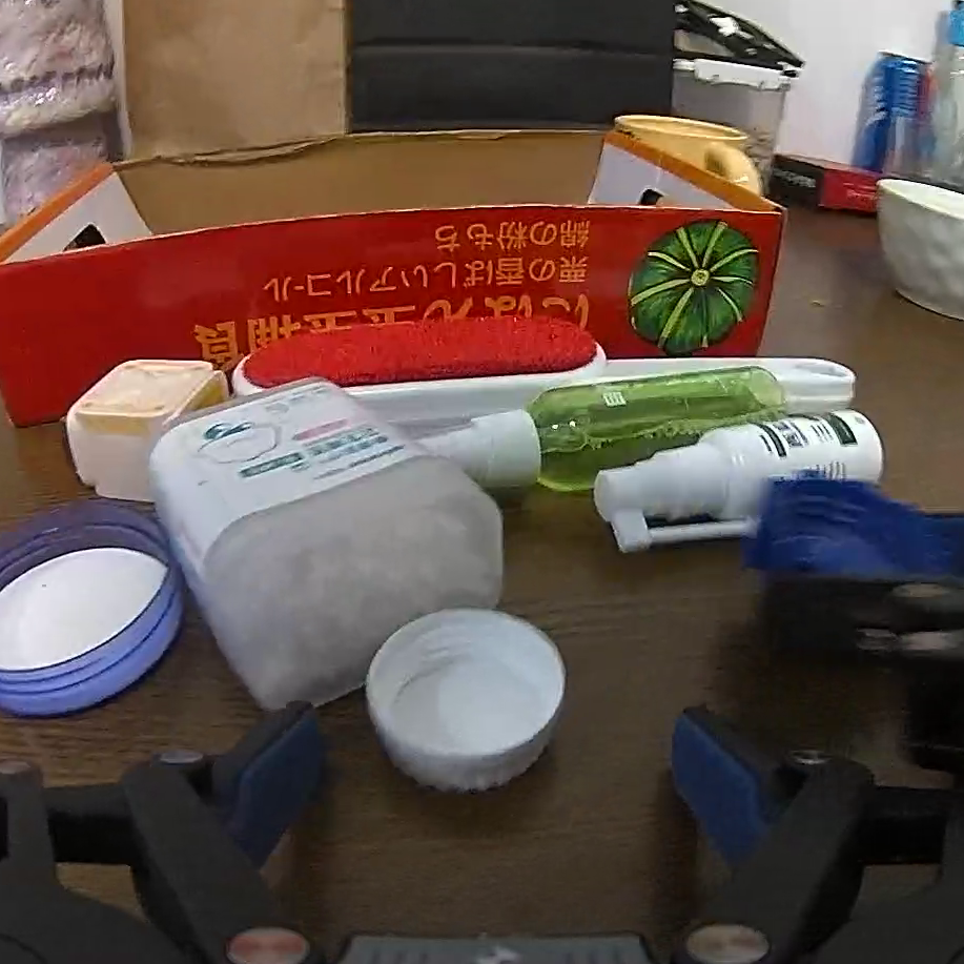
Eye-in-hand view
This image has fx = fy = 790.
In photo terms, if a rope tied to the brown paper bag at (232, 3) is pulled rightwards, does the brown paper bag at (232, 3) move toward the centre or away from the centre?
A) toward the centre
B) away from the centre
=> A
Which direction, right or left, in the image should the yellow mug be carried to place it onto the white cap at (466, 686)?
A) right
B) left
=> B
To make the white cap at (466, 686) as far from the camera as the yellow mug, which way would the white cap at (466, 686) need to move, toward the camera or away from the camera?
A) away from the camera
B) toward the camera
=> A
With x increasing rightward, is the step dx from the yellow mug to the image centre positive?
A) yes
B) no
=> B
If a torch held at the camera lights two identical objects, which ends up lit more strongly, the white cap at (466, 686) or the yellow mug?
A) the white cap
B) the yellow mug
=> A
